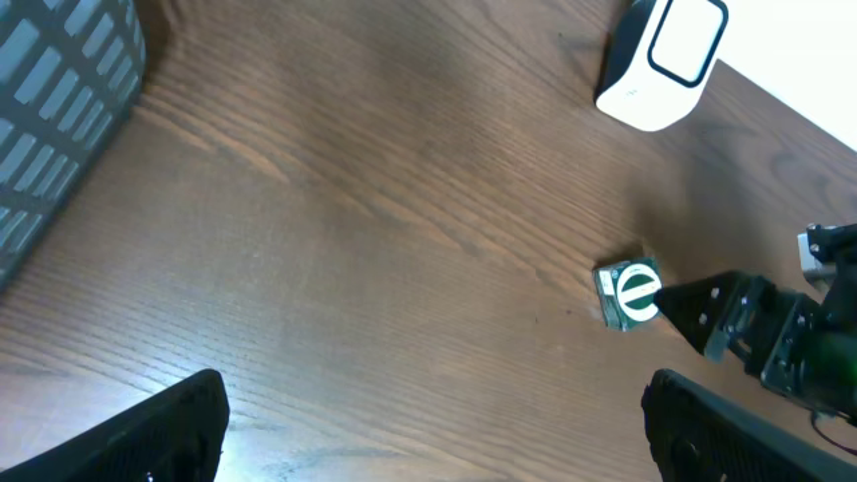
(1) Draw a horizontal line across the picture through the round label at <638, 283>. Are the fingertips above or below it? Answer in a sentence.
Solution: In the picture, the fingertips are below the round label at <638, 283>.
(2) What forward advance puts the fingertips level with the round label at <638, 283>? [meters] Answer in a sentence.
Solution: Along where the gripper points, the separation between its tips and the round label at <638, 283> is 0.303 meters.
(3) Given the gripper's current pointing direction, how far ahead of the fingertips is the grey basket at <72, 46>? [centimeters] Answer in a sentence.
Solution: The grey basket at <72, 46> lies ahead of the gripper tips, along the gripper axis, by 14.9 centimeters.
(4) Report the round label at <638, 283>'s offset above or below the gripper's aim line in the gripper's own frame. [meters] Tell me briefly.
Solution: The gripper should go 0.156 meters down.
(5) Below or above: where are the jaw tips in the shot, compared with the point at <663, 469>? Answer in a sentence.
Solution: In the shot, the jaw tips are above the point at <663, 469>.
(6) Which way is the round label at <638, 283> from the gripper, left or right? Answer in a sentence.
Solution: Aligning the TCP with the round label at <638, 283> requires a shift to the right.
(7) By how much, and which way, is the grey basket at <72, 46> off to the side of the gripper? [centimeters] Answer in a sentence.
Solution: The TCP must translate sideways to align with the grey basket at <72, 46>, by 16.6 centimeters to the left.
